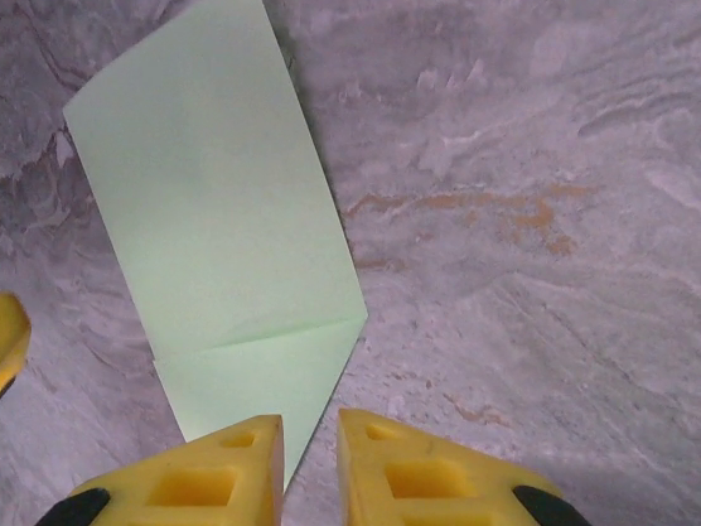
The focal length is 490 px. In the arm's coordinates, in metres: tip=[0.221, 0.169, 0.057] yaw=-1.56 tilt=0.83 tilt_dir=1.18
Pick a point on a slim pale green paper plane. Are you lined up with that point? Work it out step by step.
Slim pale green paper plane: pixel (191, 131)
Where the gripper would land if lowered straight down: (432, 370)
Error right in the image ≈ -0.092 m
Error up in the image ≈ 0.065 m
Image right, in the arm's axes = (cos(yaw), sin(yaw)) = (cos(-1.56), sin(-1.56)) = (0.011, -1.000)
Image up, in the arm's axes = (-sin(yaw), cos(yaw)) = (1.000, 0.011)
Move = error right × image right + error up × image up = -0.092 × (0.011, -1.000) + 0.065 × (1.000, 0.011) = (0.064, 0.093) m
Target = tip + move = (0.221, 0.169) + (0.064, 0.093) = (0.285, 0.262) m
Distance to move = √(0.064² + 0.093²) = 0.113 m
Lined up (within 0.02 m)? 0.113 ≥ 0.02, so no
